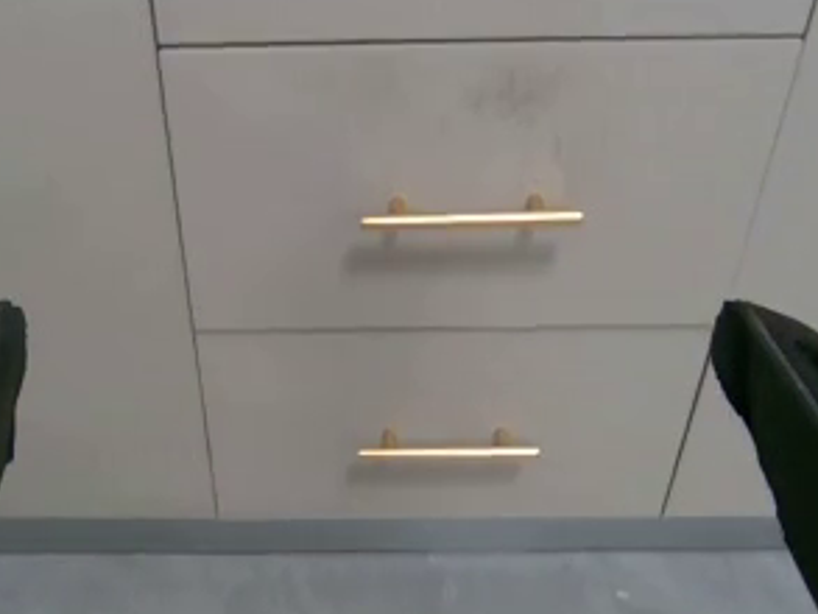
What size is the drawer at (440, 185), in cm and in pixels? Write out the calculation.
Physical span: about 41.6 cm
Endpoints: (179, 190), (759, 179)
Span in pixels = sqrt((759 - 179)^2 + (190 - 179)^2) = 580 px
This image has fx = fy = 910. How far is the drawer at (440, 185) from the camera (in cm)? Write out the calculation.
Distance from the camera = focal length * physical span / span in pixels = 910 * 41.6 / 580 = 65.3 cm
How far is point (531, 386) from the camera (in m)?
0.776
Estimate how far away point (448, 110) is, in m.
0.615
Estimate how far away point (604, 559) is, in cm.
87.9
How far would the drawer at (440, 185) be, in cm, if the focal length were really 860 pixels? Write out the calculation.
Distance from the camera = focal length * physical span / span in pixels = 860 * 41.6 / 580 = 61.7 cm
